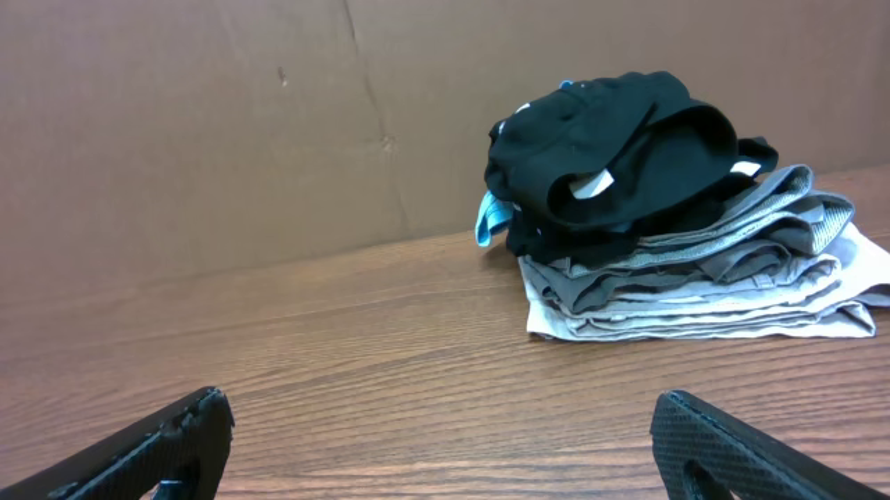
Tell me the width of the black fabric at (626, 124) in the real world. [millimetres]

I'd estimate 172 mm.

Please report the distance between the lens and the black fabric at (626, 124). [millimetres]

355 mm from the camera.

